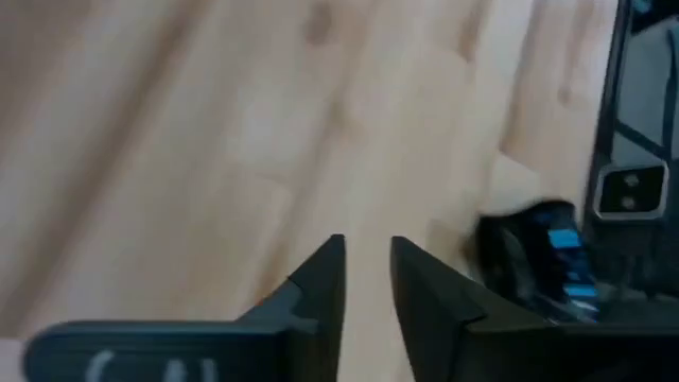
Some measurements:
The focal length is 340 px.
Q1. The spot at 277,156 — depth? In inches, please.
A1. 8.0 in

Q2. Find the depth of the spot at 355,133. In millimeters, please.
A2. 222 mm

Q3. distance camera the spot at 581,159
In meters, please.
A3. 0.286 m

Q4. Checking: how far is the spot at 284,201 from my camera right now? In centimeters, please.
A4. 20.1 cm

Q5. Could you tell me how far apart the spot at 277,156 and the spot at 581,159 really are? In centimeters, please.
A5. 25.3 cm

